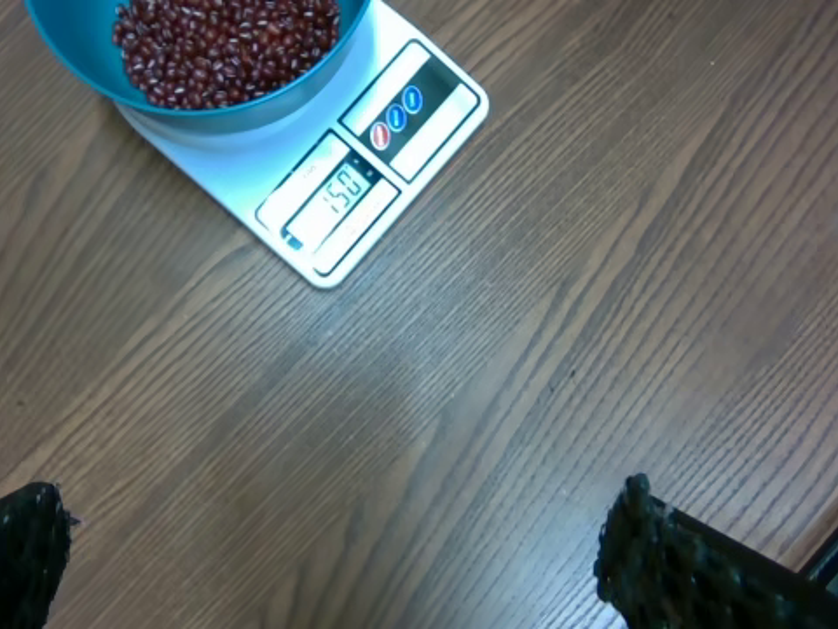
How far forward of the tool tip is the white scale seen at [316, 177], along the tool axis?
[1] 17.6 cm [2] 25.4 cm
Answer:
2
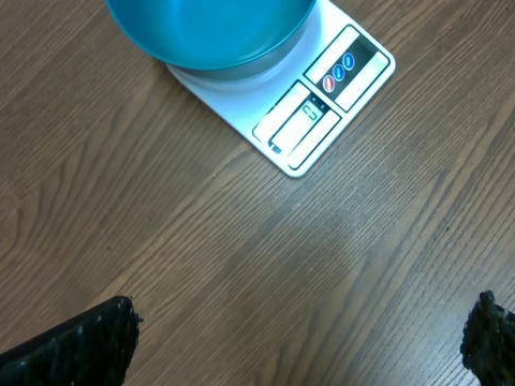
How far forward of the tool tip is the blue bowl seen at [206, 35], along the tool axis?
[1] 16.1 cm [2] 9.4 cm [3] 27.6 cm [4] 5.5 cm
Answer:
3
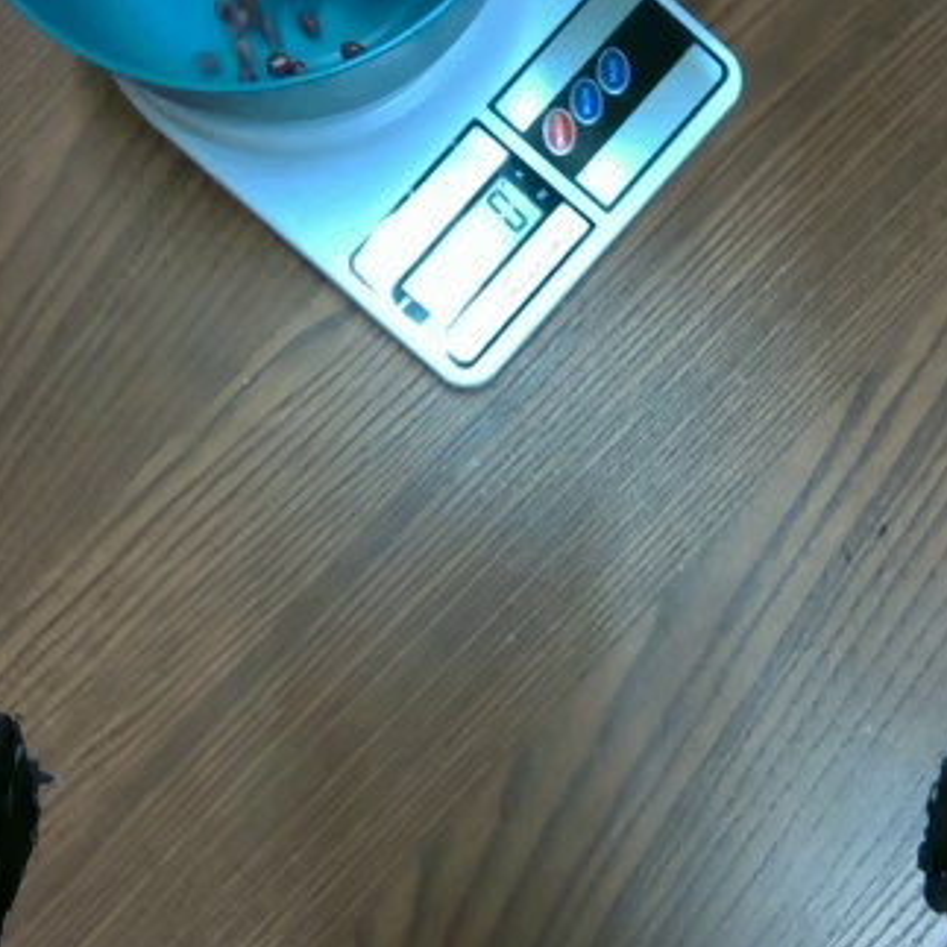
How far forward of the tool tip is the white scale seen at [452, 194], along the tool axis?
[1] 13.3 cm [2] 25.6 cm
Answer:
2
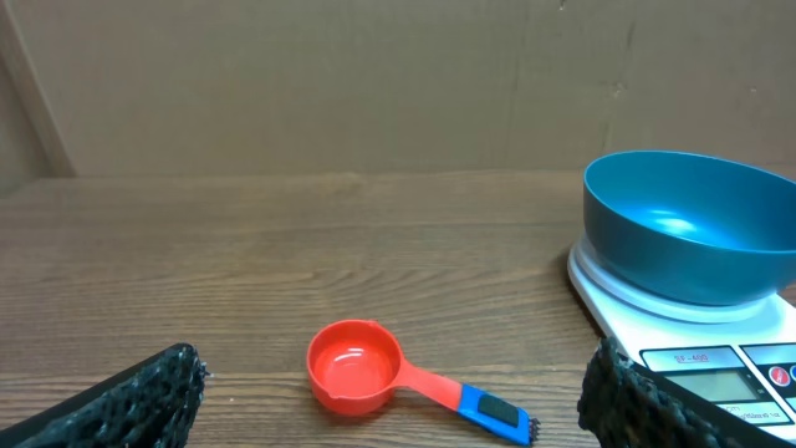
How far forward of the tool tip is the blue bowl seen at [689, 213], along the tool axis?
[1] 13.9 cm [2] 27.3 cm
Answer:
2
